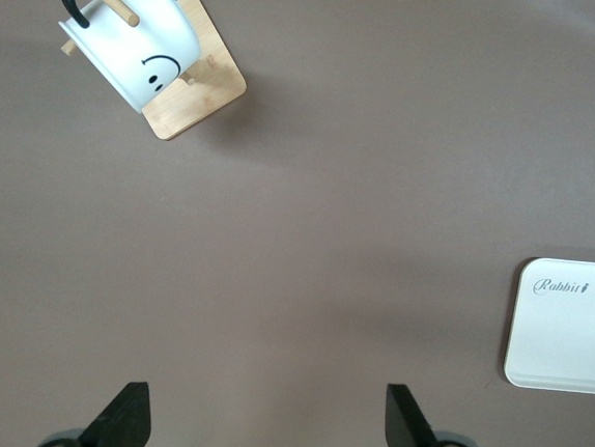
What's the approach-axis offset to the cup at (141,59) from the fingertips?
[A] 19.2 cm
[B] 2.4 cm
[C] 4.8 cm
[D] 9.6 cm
A
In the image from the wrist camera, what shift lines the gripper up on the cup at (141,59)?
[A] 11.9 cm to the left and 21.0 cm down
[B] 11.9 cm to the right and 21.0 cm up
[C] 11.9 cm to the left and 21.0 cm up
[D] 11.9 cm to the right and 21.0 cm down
C
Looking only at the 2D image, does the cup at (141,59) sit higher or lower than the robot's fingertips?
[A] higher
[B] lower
A
